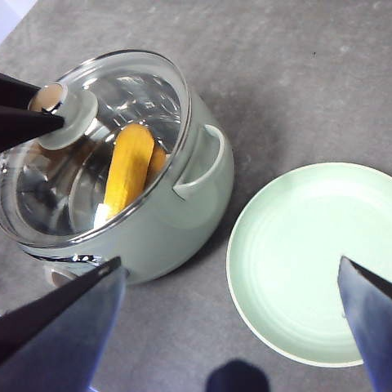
> In the direction the gripper is pointing, how far off is the corn at pixel column 126, row 168? Answer in cm. Round it. Say it as you would aloud.
Twenty-eight centimetres
> Could you work out how far sideways the hand must move to line up with the corn at pixel column 126, row 168? Answer in cm. Round it. Say it as you would aloud.
Twelve centimetres to the left
